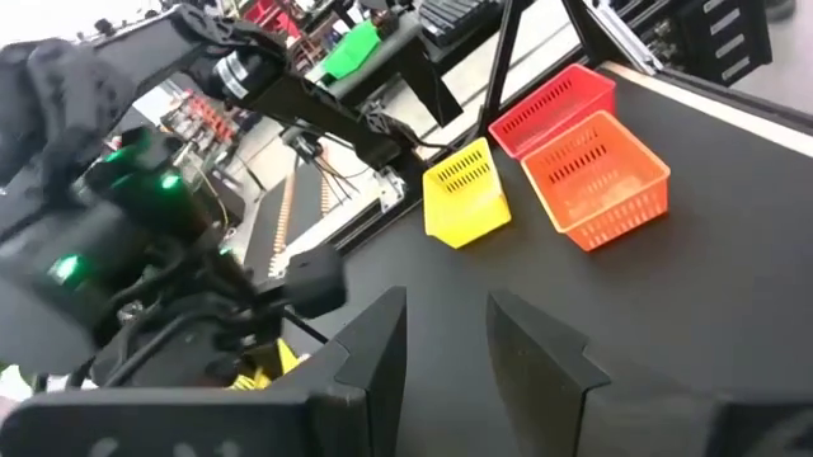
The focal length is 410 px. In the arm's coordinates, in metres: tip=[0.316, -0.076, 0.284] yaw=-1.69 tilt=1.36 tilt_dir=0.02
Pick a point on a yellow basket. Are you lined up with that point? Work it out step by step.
Yellow basket: pixel (455, 224)
Going straight down, the gripper lands: below the image
Offset right in the image ≈ -0.086 m
Offset up in the image ≈ 0.374 m
Image right, in the arm's axes = (cos(yaw), sin(yaw)) = (cos(-1.69), sin(-1.69)) = (-0.119, -0.993)
Image up, in the arm's axes = (-sin(yaw), cos(yaw)) = (0.993, -0.119)
Move = offset right × image right + offset up × image up = -0.086 × (-0.119, -0.993) + 0.374 × (0.993, -0.119) = (0.382, 0.041) m
Goal = tip + move = (0.316, -0.076) + (0.382, 0.041) = (0.698, -0.035) m
Distance to move = √(0.382² + 0.041²) = 0.384 m
Lined up (within 0.02 m)? 0.384 ≥ 0.02, so no
